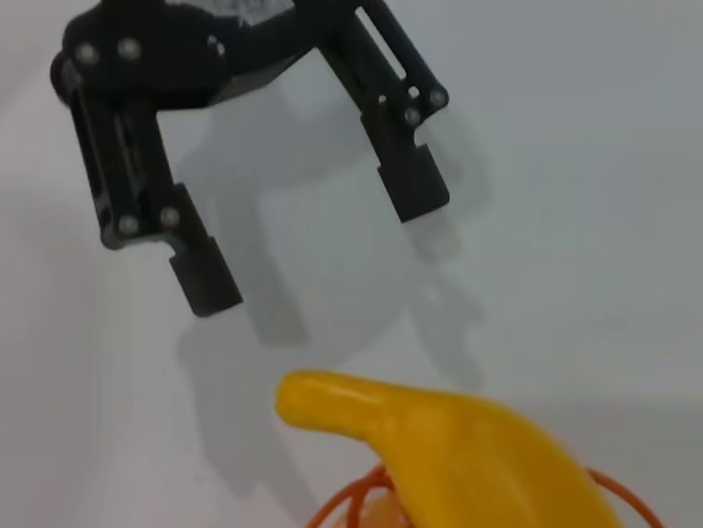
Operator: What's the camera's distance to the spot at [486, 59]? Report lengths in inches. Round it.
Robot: 15 in
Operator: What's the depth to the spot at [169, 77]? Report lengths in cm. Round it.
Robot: 21 cm
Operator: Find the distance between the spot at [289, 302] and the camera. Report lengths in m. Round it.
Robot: 0.32 m
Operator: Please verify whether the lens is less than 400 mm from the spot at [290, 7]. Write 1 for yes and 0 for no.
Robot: 1
